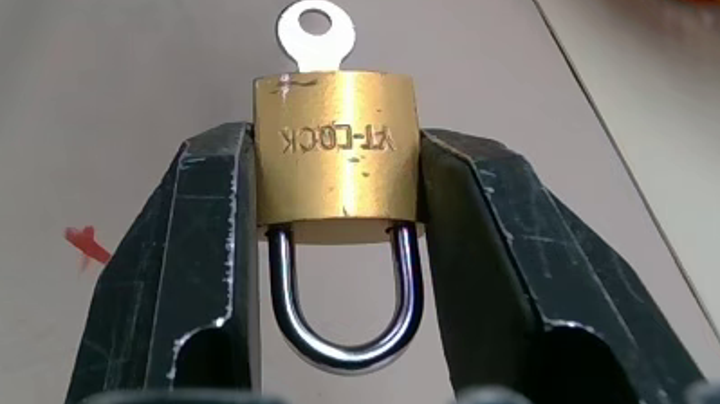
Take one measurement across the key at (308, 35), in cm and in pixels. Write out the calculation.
Real span: about 1.2 cm
Edge pixels: (276, 35), (354, 35)
Span in the image = 354 - 276 = 78 px
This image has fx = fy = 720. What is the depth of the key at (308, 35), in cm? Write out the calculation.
Distance = focal length * real span / span in the image = 720 * 1.2 / 78 = 11.1 cm
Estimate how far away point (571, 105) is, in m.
0.296
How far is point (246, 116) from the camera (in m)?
0.232
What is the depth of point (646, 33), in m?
0.342
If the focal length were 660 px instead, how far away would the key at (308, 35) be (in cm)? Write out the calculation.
Distance = focal length * real span / span in the image = 660 * 1.2 / 78 = 10.2 cm
